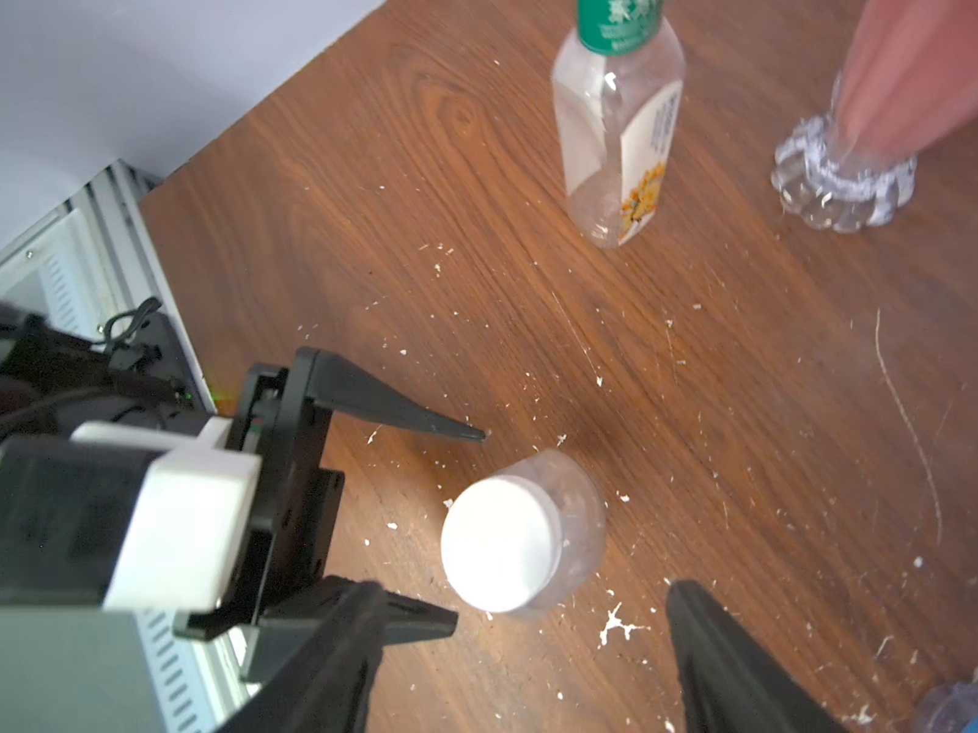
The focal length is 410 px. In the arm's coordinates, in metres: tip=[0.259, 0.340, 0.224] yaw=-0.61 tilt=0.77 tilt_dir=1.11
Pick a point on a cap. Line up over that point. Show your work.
Cap: pixel (502, 542)
Where the gripper would land: (530, 573)
Gap right in the picture ≈ -0.009 m
Gap up in the picture ≈ 0.009 m
Picture right, in the arm's axes = (cos(yaw), sin(yaw)) = (cos(-0.61), sin(-0.61)) = (0.820, -0.573)
Picture up, in the arm's axes = (-sin(yaw), cos(yaw)) = (0.573, 0.820)
Move = gap right × picture right + gap up × picture up = -0.009 × (0.820, -0.573) + 0.009 × (0.573, 0.820) = (-0.002, 0.013) m
Goal = tip + move = (0.259, 0.340) + (-0.002, 0.013) = (0.257, 0.353) m
Length of the move = √((-0.002)² + 0.013²) = 0.013 m
Lined up already (within 0.02 m)? 0.013 < 0.02, so yes
